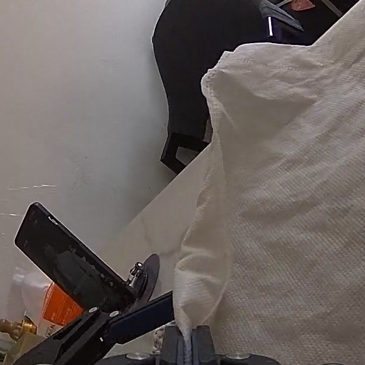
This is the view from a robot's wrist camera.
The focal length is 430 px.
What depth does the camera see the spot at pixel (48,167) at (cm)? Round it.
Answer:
110
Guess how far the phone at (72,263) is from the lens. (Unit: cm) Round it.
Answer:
49
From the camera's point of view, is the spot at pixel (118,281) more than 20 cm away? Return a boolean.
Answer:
True
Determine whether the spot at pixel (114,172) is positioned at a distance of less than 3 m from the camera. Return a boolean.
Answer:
True
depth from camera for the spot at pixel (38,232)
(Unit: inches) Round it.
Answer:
20
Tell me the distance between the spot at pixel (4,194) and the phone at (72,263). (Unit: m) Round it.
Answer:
0.61
